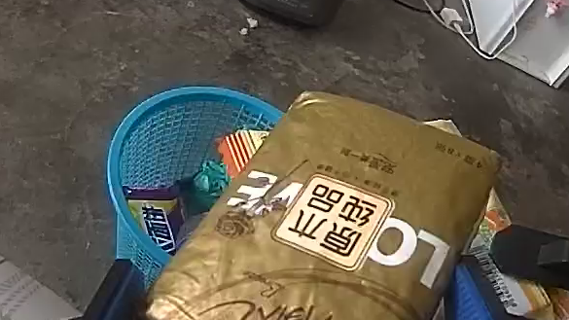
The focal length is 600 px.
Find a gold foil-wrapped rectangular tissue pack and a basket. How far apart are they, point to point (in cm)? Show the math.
Gold foil-wrapped rectangular tissue pack: pixel (302, 300), depth ≈ 10.9 cm
Basket: pixel (160, 141), depth ≈ 68.6 cm
Offset across the image ≈ 16.3 cm
Depth offset = 68.6 - 10.9 = 57.7 cm
Distance = sqrt(offset across the image^2 + depth offset^2) = sqrt(16.3^2 + 57.7^2) = 60.0 cm
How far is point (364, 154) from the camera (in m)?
0.135
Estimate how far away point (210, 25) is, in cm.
110.9
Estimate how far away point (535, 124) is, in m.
1.360
